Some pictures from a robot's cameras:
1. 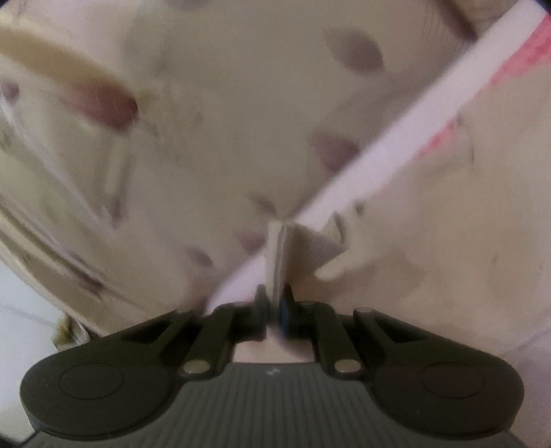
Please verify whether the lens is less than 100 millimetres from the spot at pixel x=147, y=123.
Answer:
No
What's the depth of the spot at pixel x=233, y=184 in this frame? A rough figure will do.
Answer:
About 420 millimetres from the camera.
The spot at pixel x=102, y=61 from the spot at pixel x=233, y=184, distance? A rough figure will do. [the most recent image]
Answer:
299 millimetres or so.
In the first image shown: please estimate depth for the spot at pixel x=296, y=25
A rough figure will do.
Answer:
I'd estimate 241 millimetres.
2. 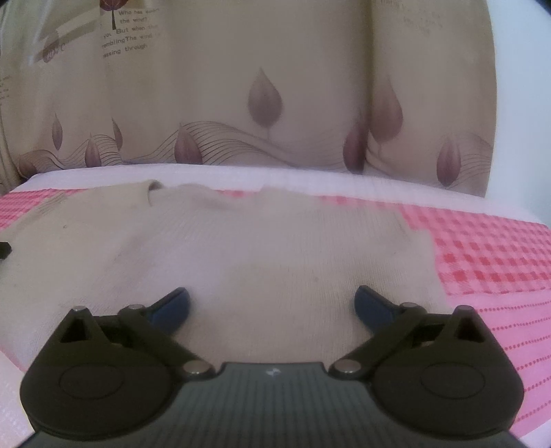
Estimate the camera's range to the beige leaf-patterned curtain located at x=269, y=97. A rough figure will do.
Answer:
Close to 346 millimetres.
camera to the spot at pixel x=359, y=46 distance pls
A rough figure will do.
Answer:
The spot at pixel x=359, y=46 sits about 279 millimetres away.
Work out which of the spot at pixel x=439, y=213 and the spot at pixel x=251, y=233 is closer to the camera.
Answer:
That would be the spot at pixel x=251, y=233.
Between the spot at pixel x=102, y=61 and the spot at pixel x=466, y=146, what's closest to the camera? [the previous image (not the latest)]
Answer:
The spot at pixel x=466, y=146.
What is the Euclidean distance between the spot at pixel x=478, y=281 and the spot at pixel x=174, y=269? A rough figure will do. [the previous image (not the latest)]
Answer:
~610 millimetres
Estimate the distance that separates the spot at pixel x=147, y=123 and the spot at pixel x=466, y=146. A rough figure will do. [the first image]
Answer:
It comes to 383 millimetres.
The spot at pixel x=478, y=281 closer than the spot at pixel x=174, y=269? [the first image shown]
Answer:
Yes
